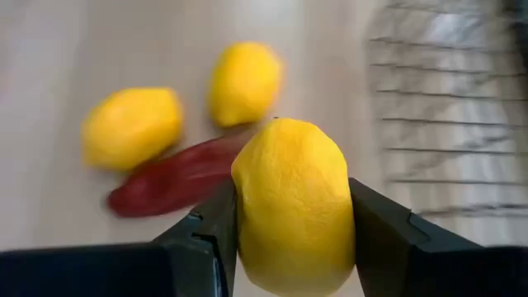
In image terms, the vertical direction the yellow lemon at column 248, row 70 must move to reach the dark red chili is down.
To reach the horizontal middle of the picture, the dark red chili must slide right.
